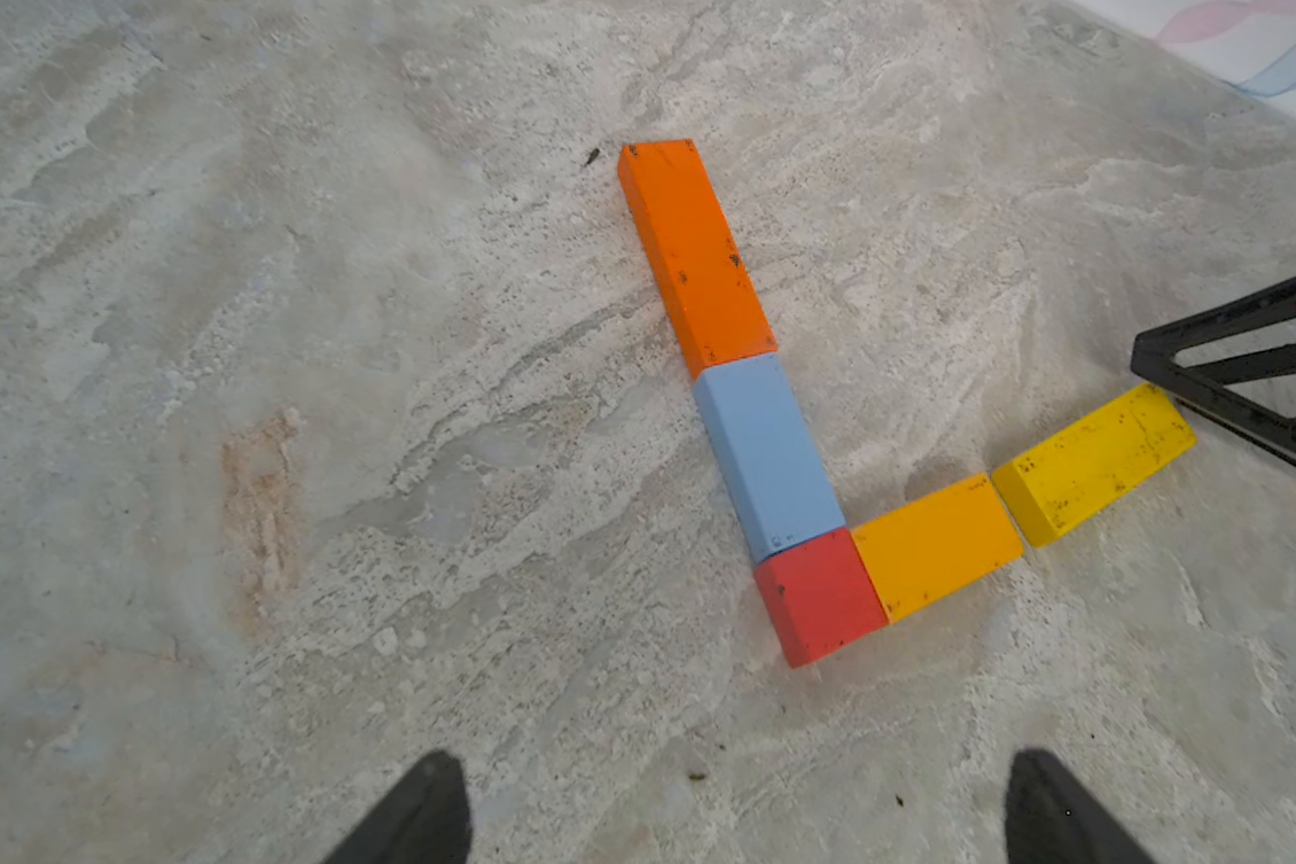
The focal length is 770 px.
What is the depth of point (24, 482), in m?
0.193
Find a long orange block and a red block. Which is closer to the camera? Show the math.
Long orange block: at (716, 314), depth: about 26.4 cm
Red block: at (814, 582), depth: about 23.3 cm
Depths: 23.3 < 26.4
Closer to the camera: red block
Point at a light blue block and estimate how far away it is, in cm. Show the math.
Pixel: (754, 420)
Edges: (736, 361), (799, 544)
Size in pixels = sqrt((799 - 736)^2 + (544 - 361)^2) = 194 px
Physical size: about 5.9 cm
Distance from the camera = focal length * physical size / size in pixels = 770 * 5.9 / 194 = 23.4 cm
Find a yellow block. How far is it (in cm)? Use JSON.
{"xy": [1129, 438], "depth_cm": 30.0}
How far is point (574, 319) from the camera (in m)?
0.262
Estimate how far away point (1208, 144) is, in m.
0.443
